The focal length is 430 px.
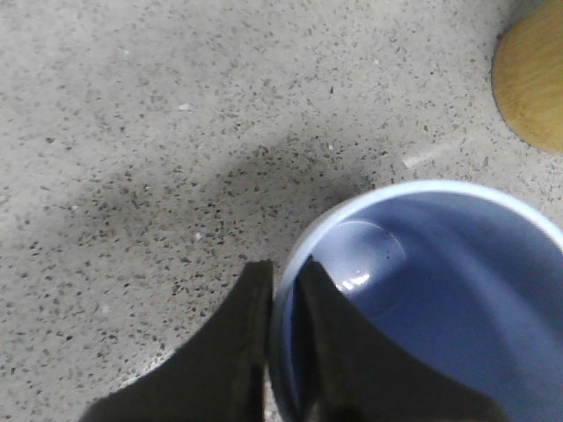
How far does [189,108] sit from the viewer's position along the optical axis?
0.205 meters

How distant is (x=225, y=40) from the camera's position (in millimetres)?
210

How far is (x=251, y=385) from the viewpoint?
72 mm

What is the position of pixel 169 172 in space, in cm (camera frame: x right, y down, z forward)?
(-5.3, -0.9, 20.1)

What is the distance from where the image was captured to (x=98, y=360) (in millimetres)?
190

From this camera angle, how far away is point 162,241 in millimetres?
198

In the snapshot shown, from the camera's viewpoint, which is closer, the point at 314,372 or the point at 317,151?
the point at 314,372

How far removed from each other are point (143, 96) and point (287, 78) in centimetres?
6.9

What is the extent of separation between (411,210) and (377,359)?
0.091m

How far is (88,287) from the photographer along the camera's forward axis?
7.54 inches

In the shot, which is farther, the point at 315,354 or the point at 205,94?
the point at 205,94

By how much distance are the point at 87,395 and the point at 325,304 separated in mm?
149

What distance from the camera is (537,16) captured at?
210mm

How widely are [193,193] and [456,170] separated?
0.443ft

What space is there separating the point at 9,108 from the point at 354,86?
0.525ft

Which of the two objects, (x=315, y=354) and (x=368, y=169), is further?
(x=368, y=169)

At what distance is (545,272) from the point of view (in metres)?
0.120

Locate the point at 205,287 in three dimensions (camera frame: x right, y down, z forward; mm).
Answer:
(-36, 44, 200)

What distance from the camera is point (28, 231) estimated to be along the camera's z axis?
189 millimetres

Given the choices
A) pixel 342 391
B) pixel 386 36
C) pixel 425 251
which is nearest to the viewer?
pixel 342 391

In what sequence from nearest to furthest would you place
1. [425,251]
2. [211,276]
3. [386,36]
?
[425,251] < [211,276] < [386,36]

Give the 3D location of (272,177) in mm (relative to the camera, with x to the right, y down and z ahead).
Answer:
(-5, -7, 208)

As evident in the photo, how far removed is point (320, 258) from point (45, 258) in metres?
0.120
